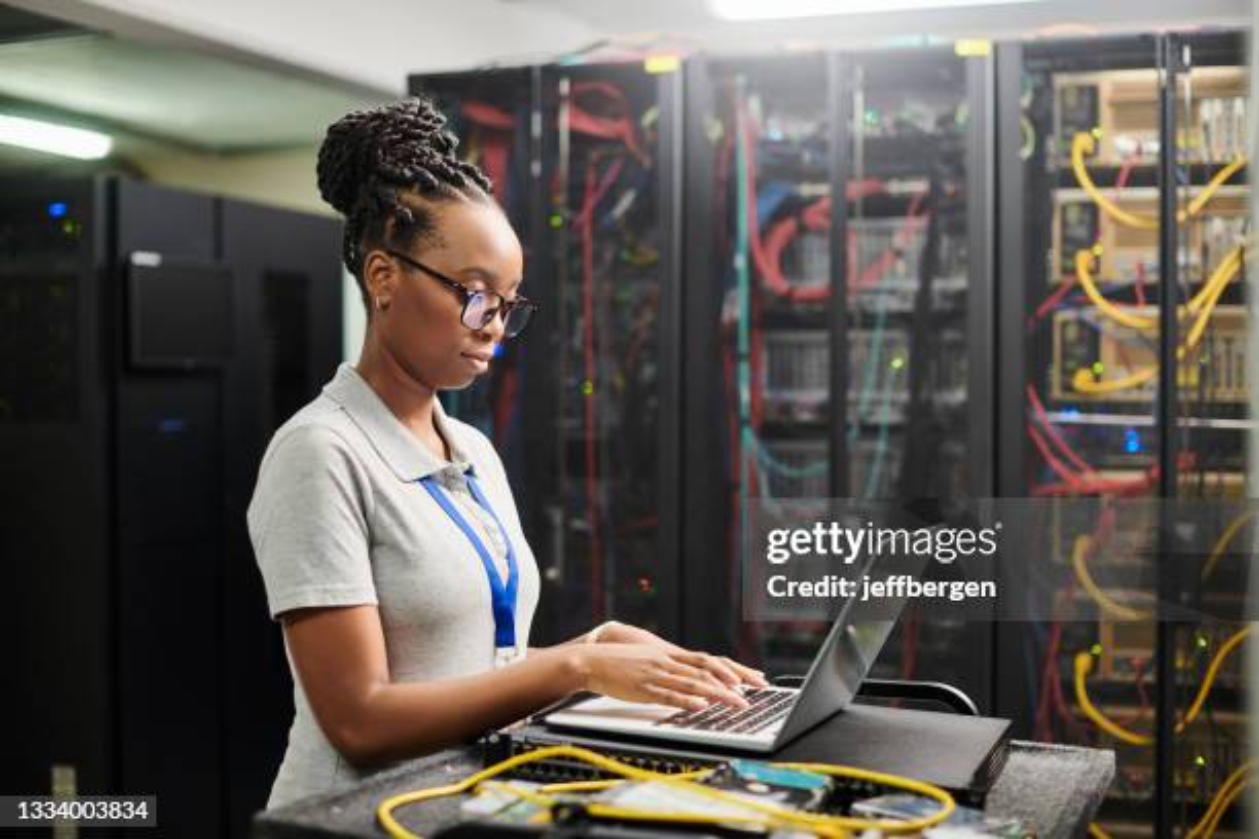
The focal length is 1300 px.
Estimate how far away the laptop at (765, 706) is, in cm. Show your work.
Opposite edges: (567, 728), (917, 564)
True size ~ 37.4 cm
Size in the image = sqrt((917 - 567)**2 + (728 - 564)**2) = 387 px
Distance = focal length * true size / size in the image = 1300 * 37.4 / 387 = 125.6 cm
